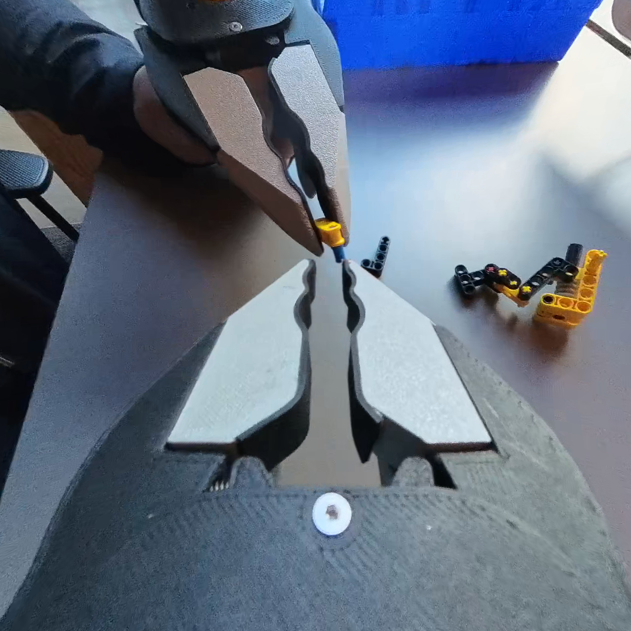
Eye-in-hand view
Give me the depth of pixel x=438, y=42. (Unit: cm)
31.9
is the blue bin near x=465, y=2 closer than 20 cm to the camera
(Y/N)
N
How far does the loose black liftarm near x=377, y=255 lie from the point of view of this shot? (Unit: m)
0.216
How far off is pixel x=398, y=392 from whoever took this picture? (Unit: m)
0.075
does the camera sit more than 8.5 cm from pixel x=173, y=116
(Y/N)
Y
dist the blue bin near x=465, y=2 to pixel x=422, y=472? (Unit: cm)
42.3
